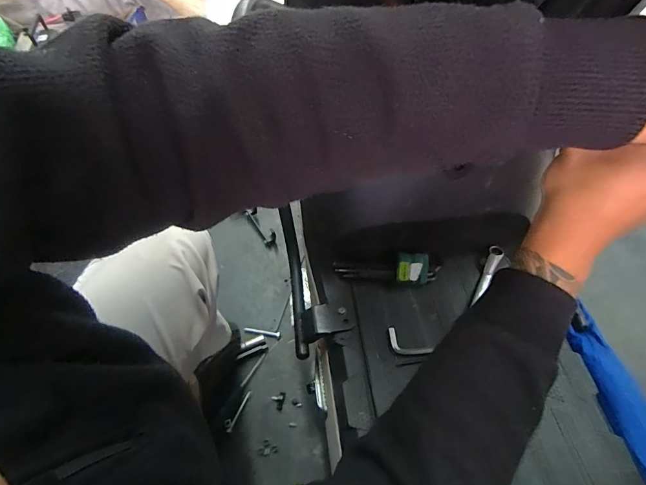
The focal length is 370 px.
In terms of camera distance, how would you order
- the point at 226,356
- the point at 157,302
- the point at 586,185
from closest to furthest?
the point at 586,185, the point at 157,302, the point at 226,356

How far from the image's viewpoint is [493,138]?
195 millimetres

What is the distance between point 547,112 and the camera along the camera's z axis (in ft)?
0.59

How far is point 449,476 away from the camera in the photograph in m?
0.26

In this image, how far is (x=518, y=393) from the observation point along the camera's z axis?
0.889 feet

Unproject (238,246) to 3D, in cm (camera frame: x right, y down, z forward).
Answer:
(-24.3, 1.2, 105.0)

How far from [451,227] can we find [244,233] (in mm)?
651

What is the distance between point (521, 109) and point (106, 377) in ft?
0.96

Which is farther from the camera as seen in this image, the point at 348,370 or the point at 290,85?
the point at 348,370

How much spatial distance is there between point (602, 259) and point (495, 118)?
1064mm

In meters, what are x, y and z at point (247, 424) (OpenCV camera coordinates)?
(-0.166, 0.403, 0.809)

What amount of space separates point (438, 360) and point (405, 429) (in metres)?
0.06

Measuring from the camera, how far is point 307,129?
0.20 metres

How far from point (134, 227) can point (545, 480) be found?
50.9 cm

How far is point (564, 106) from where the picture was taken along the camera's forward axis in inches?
6.99

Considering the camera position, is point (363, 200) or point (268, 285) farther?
point (268, 285)

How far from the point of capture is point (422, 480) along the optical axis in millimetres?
259

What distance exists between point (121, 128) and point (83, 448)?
0.18 m

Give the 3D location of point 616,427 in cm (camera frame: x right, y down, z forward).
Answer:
(39.7, 25.1, 49.6)

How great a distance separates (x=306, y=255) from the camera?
2.043 ft

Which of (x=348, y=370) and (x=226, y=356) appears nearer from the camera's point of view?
(x=348, y=370)

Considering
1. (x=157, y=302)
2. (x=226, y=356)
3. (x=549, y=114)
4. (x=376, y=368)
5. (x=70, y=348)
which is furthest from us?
(x=226, y=356)

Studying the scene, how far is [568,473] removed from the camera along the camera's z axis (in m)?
0.42
